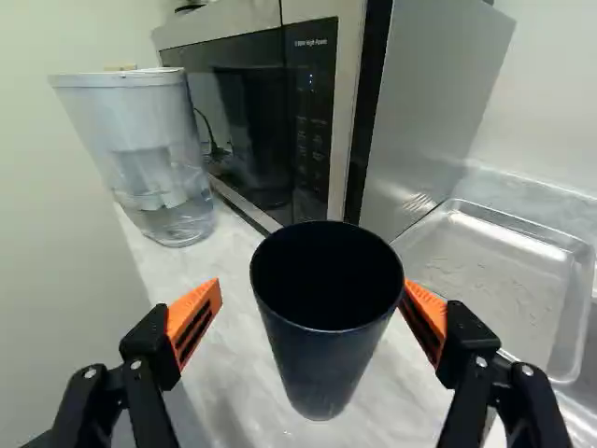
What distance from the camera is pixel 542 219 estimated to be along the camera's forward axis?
393 millimetres

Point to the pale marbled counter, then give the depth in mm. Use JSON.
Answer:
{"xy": [233, 355], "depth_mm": 247}

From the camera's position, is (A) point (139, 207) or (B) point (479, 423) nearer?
(B) point (479, 423)

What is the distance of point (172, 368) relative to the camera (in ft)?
0.382

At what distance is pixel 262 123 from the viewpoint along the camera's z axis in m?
0.277

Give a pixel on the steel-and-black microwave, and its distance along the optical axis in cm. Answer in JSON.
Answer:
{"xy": [261, 122], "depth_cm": 27.8}

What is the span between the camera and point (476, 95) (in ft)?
1.079

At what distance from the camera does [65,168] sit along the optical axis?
59.6cm

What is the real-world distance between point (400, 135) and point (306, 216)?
0.134 meters

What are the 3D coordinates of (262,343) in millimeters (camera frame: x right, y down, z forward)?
(-42, 141, 256)

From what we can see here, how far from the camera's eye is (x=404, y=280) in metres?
0.119

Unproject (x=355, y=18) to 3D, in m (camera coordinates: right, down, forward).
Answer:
(0.037, -0.134, 0.147)

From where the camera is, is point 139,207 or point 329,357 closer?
point 329,357

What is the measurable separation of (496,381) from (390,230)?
0.251m

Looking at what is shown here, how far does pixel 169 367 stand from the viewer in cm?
11.4

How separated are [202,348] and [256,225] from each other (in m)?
0.241

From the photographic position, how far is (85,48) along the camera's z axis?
55.0cm

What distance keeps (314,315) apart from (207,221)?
0.299 metres

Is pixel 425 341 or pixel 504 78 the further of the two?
pixel 504 78

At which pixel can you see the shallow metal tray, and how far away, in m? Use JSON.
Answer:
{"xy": [484, 272], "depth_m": 0.326}
